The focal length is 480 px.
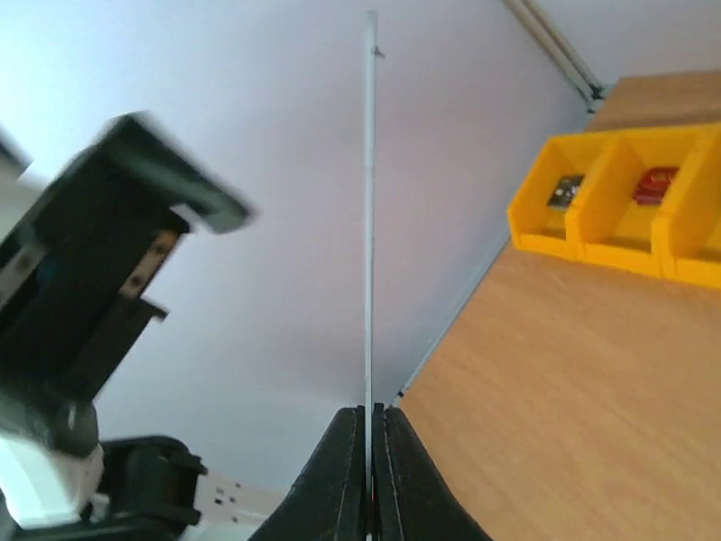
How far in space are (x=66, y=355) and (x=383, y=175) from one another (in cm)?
60.8

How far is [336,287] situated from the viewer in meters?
0.800

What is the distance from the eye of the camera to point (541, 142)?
2.847 ft

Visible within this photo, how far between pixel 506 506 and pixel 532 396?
13.9 cm

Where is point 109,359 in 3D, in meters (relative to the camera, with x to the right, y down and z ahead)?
(-0.119, 0.042, 0.228)

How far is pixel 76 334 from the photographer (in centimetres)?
22.5

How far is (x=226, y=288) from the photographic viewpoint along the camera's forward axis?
730mm

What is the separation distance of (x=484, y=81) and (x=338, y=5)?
0.902 feet

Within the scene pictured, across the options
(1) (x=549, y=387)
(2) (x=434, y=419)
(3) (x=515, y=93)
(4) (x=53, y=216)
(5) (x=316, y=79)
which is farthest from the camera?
(3) (x=515, y=93)

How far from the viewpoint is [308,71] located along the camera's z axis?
0.682 metres

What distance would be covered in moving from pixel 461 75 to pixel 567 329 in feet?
1.424

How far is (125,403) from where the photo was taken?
725 mm

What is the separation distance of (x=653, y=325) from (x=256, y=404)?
597mm

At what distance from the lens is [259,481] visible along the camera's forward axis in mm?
848

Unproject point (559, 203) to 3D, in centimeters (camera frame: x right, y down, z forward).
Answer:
(30.7, -10.4, 73.1)

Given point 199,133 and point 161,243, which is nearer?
point 161,243

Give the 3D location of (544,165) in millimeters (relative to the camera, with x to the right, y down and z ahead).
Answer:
(287, -164, 738)

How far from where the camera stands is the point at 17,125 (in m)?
0.575

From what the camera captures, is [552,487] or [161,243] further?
[552,487]

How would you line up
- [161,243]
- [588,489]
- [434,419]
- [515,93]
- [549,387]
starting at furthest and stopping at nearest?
[515,93]
[434,419]
[549,387]
[588,489]
[161,243]

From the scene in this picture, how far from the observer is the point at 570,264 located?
689mm

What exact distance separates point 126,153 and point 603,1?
736mm
